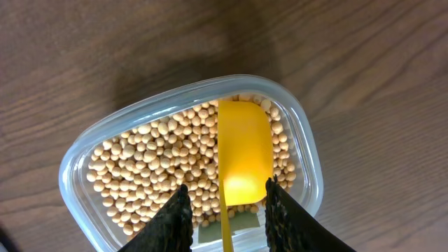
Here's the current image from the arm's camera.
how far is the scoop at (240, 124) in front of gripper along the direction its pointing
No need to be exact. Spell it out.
forty-eight millimetres

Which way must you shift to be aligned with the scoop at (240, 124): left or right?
right

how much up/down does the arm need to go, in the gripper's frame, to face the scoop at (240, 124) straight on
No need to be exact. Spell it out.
up sixteen millimetres

